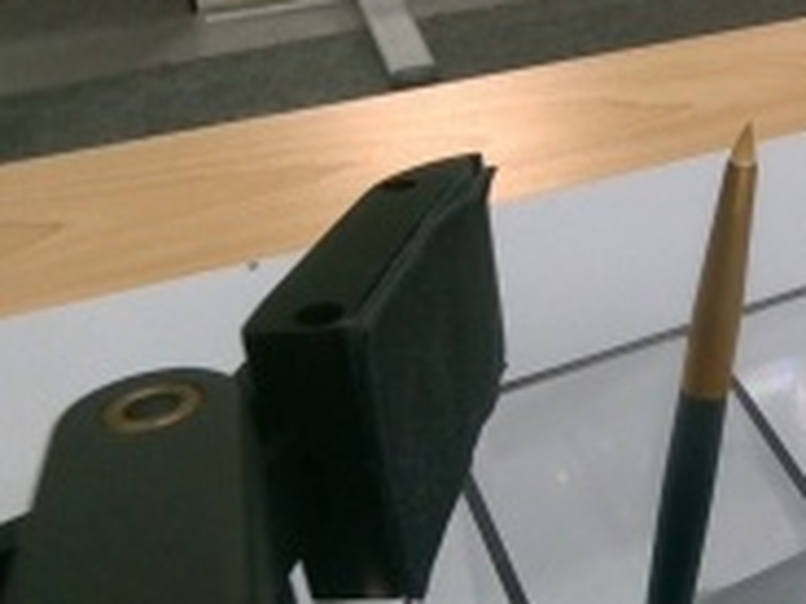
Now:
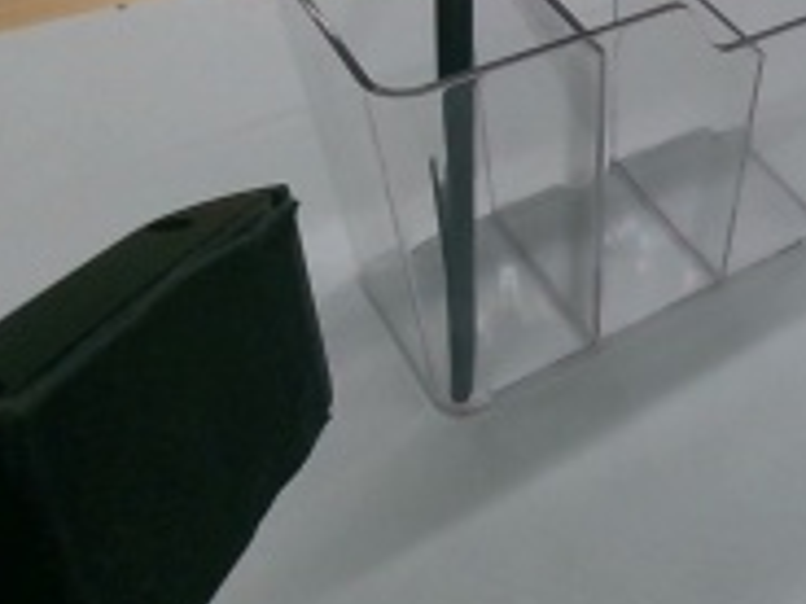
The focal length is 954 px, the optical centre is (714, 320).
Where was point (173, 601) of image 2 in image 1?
on the gripper
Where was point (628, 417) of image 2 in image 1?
out of view
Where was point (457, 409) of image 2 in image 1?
out of view
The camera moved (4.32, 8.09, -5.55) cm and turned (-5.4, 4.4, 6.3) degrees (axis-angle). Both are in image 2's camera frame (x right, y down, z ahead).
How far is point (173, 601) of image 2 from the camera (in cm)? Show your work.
In image 1: it moves with the camera, so can't triangulate
Depth ≈ 6.8 cm
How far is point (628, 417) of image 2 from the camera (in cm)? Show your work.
In image 1: out of view, so can't triangulate
Depth ≈ 24.1 cm
